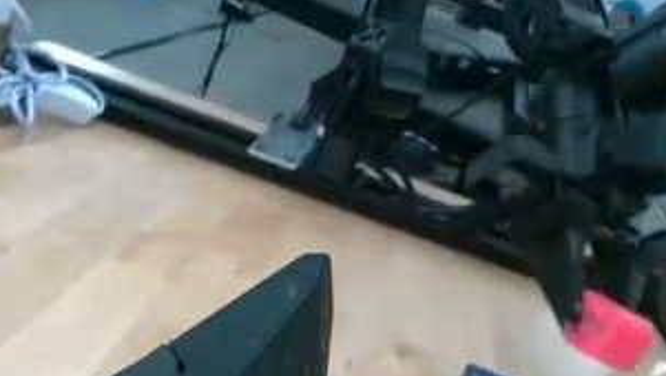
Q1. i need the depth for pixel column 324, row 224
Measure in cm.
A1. Somewhere near 65.7cm.

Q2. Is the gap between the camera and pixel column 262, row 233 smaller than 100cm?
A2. Yes

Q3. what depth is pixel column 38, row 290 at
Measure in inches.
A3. The depth is 17.4in.

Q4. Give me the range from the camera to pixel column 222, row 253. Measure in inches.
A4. Looks like 21.7in.

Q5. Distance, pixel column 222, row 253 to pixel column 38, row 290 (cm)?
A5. About 14.0cm, straight-line.

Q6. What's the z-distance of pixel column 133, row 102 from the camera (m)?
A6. Maybe 0.748m.

